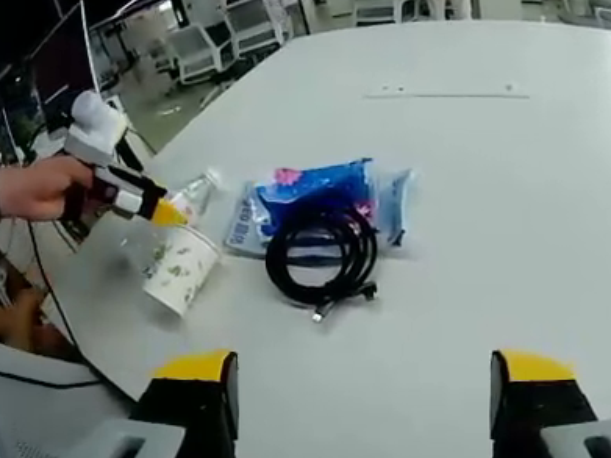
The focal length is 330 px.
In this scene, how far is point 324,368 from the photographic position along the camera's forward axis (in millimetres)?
248

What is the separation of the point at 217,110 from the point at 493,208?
666 mm

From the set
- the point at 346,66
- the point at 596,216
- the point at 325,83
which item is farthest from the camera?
the point at 346,66

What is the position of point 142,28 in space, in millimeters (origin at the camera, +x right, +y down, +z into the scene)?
(-3004, -3359, 4484)

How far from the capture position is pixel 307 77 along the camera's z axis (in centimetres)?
72.9

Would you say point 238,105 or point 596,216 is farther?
point 238,105

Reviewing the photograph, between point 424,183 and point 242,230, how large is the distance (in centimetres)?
21.5

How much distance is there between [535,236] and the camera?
0.26m

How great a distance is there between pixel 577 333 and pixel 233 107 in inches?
30.18

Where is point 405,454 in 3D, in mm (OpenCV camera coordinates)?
(61, 157, 181)

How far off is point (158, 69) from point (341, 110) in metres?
4.82

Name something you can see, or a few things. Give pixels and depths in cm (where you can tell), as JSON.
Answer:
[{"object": "coiled black cable", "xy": [325, 255]}, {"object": "paper cup", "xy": [180, 268], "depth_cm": 31.5}, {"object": "bottle", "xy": [194, 193], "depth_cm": 42.3}, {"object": "blue packet", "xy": [316, 191], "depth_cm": 34.1}, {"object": "round white table", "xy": [589, 202], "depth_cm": 25.3}]

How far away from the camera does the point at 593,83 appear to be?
1.286 ft

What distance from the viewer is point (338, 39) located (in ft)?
3.03

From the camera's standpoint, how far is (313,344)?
26.6 centimetres

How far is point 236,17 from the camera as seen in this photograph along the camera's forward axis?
2512mm

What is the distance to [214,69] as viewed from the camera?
274.7cm

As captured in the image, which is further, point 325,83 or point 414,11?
point 414,11
